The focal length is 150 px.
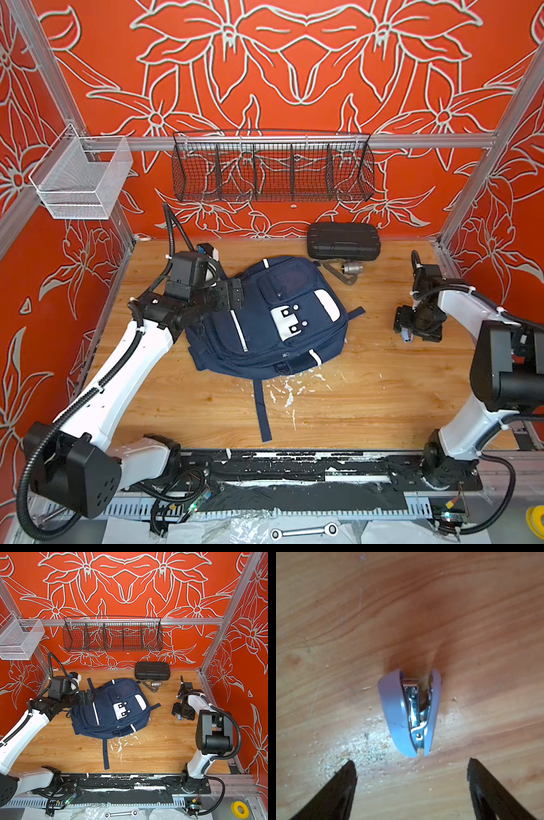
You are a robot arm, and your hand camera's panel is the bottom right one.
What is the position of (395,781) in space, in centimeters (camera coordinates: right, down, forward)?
(-1.4, 8.7, 15.1)

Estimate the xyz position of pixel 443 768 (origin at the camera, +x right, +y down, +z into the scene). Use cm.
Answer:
(3.2, 7.4, 14.5)

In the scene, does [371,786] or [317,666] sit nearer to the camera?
[317,666]

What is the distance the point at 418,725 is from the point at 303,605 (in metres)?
0.110

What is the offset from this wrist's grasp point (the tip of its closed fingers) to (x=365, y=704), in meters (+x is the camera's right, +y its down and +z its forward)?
(-0.037, -0.033, 0.030)

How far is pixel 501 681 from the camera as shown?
0.117 meters

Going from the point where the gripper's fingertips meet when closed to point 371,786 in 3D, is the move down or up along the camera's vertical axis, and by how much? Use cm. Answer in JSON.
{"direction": "down", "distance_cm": 4.6}

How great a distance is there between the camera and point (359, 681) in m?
0.119

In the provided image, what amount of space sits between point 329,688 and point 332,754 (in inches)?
2.41

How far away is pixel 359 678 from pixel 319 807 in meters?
0.076

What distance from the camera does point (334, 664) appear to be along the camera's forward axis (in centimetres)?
11.6

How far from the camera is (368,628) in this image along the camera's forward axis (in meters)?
0.107

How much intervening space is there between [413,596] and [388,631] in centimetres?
2.8

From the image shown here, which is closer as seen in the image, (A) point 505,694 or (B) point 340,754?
(A) point 505,694

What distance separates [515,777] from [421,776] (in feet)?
0.302

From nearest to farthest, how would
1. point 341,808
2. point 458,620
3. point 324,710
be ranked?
point 341,808 < point 458,620 < point 324,710

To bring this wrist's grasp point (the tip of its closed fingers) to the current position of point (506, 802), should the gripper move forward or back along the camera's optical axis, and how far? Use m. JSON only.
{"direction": "back", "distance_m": 0.034}

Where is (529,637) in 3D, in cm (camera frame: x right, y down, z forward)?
(8.7, -3.3, 10.6)

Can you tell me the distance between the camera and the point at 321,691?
0.123 meters

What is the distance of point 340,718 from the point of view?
0.130 meters

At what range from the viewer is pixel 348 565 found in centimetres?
9.5

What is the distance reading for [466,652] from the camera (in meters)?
0.111

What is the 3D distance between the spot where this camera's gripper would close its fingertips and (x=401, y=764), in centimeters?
5.3

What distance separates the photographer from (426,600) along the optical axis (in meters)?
0.101

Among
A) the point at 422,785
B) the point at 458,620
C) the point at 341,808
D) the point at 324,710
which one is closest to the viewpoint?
the point at 341,808

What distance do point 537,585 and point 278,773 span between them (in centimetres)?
26.0
